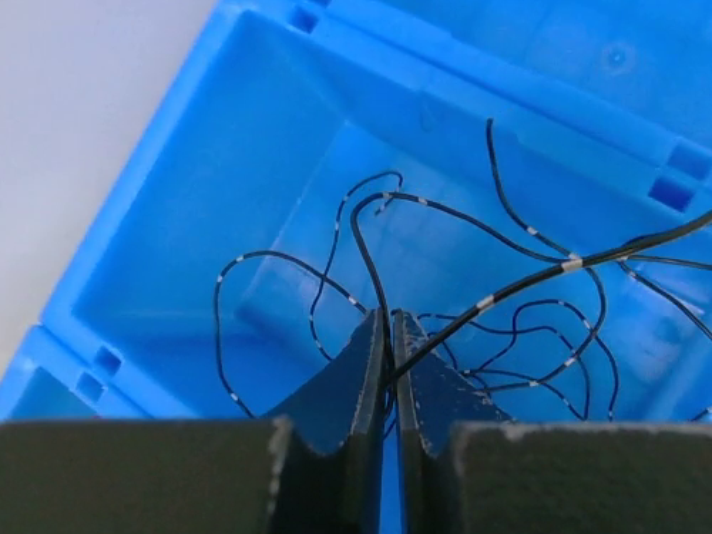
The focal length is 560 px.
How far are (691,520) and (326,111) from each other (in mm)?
273

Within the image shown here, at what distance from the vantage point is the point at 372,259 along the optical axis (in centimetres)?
29.1

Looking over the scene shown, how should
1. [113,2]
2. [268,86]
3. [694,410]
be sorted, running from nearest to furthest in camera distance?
[694,410]
[268,86]
[113,2]

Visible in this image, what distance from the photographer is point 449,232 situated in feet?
0.92

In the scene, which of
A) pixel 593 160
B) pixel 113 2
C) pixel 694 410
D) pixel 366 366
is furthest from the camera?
pixel 113 2

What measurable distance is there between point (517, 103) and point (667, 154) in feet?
0.15

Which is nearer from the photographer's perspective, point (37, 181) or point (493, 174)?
point (493, 174)

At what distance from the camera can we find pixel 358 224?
29.6cm

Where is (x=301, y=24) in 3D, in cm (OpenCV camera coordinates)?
(-2.0, -8.8, 20.1)

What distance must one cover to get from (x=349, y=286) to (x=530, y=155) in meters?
0.14

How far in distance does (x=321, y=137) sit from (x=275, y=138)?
0.120 ft

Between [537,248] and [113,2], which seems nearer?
[537,248]

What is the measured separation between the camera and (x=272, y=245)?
30.9 cm

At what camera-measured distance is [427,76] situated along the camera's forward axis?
0.18 m

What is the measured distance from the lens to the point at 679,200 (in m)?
0.15

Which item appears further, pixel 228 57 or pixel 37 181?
pixel 37 181

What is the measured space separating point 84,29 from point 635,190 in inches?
11.97

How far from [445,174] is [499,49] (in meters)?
0.07

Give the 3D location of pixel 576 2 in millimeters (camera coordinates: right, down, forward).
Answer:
(111, -134, 271)

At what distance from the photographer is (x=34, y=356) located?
217mm

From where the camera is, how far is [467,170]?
24.5 cm

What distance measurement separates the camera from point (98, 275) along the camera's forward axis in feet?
0.71

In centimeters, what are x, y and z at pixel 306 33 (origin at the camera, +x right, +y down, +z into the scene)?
(-1.8, -8.2, 19.6)
